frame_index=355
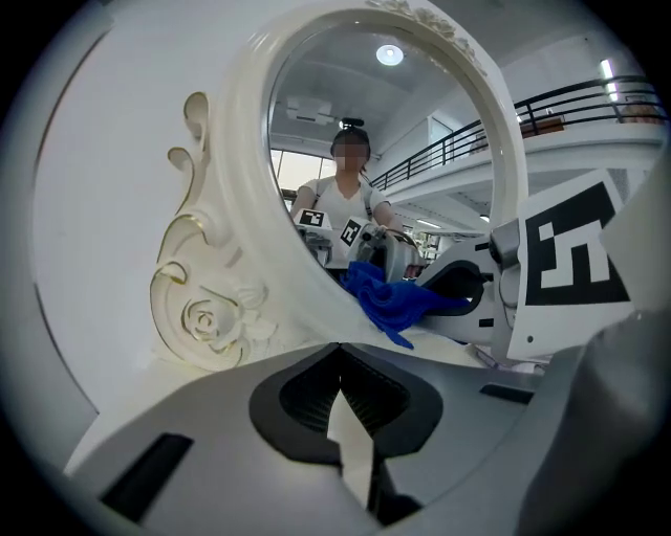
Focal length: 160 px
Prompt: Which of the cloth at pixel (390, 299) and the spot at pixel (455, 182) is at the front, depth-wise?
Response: the cloth at pixel (390, 299)

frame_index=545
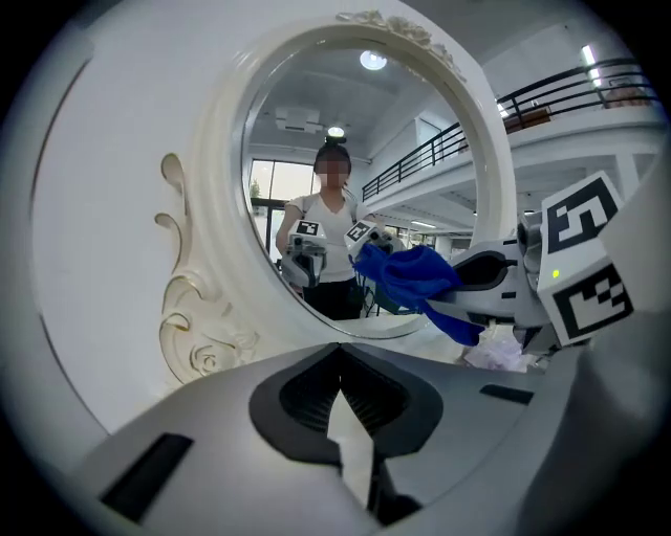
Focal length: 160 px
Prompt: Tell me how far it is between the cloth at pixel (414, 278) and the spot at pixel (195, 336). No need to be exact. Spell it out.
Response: twenty-five centimetres

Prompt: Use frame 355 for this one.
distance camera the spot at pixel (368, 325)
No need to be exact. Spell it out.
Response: seventeen centimetres

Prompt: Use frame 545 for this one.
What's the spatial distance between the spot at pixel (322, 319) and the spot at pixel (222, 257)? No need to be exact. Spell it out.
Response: fourteen centimetres

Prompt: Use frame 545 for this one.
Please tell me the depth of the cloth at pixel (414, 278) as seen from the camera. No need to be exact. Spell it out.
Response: fifteen centimetres

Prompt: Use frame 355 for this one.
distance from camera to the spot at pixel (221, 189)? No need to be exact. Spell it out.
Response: eleven centimetres

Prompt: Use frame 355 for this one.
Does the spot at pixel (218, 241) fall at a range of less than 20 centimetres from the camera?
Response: yep

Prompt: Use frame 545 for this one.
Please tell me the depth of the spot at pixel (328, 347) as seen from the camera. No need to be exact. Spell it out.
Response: ten centimetres

